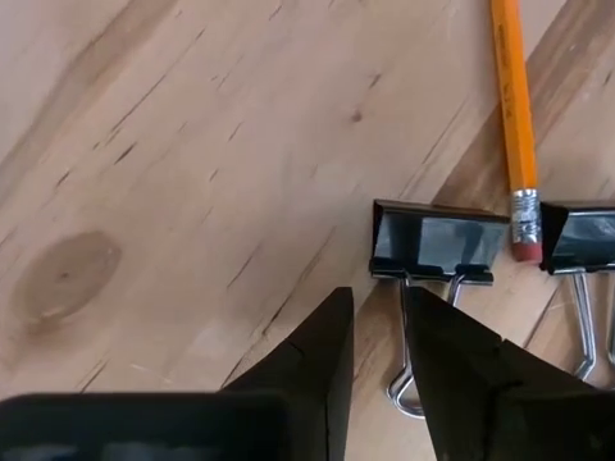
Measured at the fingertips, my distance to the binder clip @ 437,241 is 2.1 centimetres.
